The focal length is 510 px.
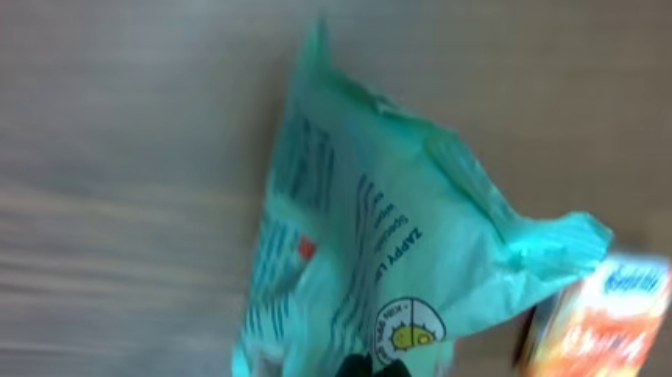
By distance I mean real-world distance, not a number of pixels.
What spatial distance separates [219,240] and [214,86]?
64 millimetres

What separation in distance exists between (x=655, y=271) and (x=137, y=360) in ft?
0.763

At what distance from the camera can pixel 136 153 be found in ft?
0.681

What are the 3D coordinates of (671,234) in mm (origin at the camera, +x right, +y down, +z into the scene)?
(170, 23, 240)

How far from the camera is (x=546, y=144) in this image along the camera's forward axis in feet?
0.730

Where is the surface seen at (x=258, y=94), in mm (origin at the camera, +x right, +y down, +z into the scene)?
(-31, -38, 206)

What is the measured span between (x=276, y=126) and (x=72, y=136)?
78mm

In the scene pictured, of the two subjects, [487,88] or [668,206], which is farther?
[668,206]

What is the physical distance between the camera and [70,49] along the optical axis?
7.72 inches

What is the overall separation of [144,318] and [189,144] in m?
0.080

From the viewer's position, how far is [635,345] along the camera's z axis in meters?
0.219

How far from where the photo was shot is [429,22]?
0.672ft

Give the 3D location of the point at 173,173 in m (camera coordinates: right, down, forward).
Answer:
(-0.065, -0.006, 0.211)

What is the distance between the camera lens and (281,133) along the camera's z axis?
206 mm

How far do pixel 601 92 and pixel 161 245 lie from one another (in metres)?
0.204

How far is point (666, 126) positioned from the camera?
0.226 meters

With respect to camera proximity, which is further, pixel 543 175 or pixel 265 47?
pixel 543 175

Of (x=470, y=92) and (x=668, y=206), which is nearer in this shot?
(x=470, y=92)

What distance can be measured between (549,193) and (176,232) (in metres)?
0.167

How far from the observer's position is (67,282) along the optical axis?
21.8cm

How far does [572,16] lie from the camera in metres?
0.210
